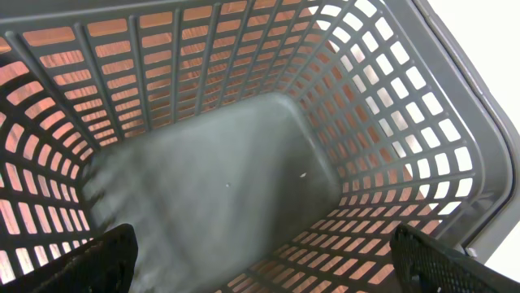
[request] Teleop check — nudging the hand 49 centimetres forward, would it still be short of the basket at (390,122)? Return a boolean.
[reply] false
[request] How far must I translate sideways so my jaws align with the basket at (390,122)? Round it. Spell it out.
[reply] right seventeen centimetres
